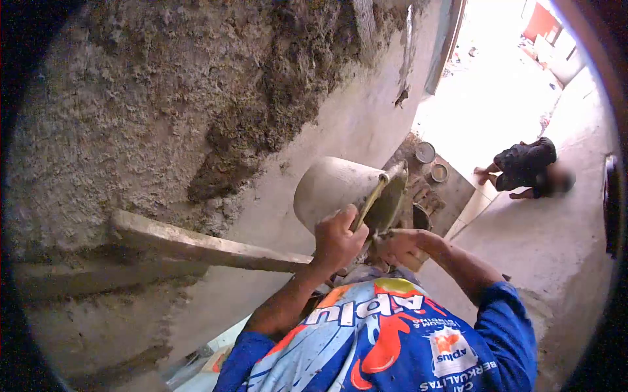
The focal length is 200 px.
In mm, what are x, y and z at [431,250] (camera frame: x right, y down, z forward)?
(256, 93, 370)

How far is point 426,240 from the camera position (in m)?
0.38

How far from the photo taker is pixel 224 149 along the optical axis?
1.254 ft

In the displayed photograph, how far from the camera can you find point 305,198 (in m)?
0.45

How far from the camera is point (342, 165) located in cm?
43.7

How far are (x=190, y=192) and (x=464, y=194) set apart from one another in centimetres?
237.3

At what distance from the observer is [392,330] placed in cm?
21.2

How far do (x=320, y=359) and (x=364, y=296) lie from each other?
0.18 metres

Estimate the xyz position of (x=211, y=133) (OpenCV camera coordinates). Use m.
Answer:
(-0.195, -0.144, 0.335)

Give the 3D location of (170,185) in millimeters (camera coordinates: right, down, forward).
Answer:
(-283, -43, 327)

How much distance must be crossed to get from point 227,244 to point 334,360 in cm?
35.0

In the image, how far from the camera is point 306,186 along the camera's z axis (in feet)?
1.49

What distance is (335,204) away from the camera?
0.39 metres

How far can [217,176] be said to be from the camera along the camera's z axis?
416 mm

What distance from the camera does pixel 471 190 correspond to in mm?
1709

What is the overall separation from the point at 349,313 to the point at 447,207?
7.100 ft
